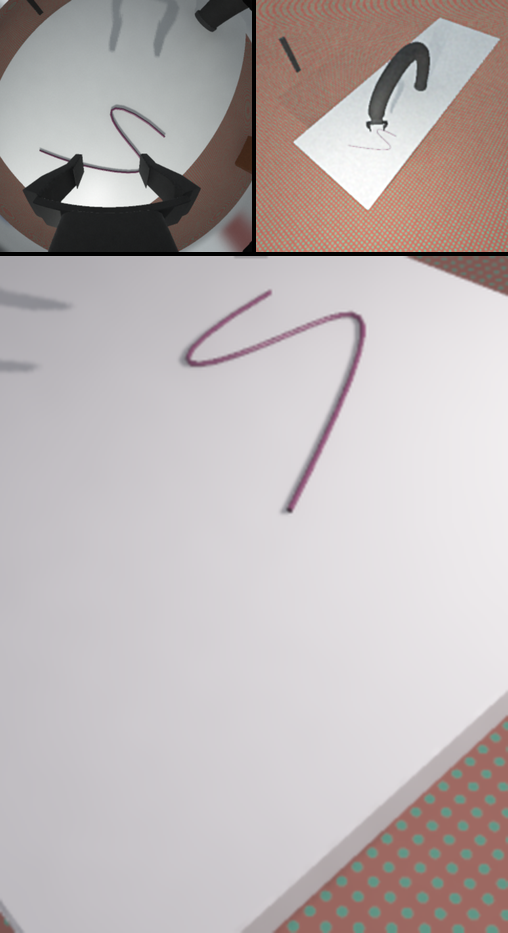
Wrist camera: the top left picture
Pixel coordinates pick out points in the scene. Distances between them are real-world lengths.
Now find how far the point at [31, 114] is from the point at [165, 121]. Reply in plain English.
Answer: The 3D distance between the point at [165, 121] and the point at [31, 114] comes to 29.2cm.
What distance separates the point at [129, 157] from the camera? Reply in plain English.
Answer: The camera sees the point at [129, 157] at a depth of 22.2cm.
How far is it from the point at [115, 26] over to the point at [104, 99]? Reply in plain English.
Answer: The real-world distance between the point at [115, 26] and the point at [104, 99] is approximately 17.7cm.
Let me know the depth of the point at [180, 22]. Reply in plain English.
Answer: The camera is separated from the point at [180, 22] by 19.2cm.
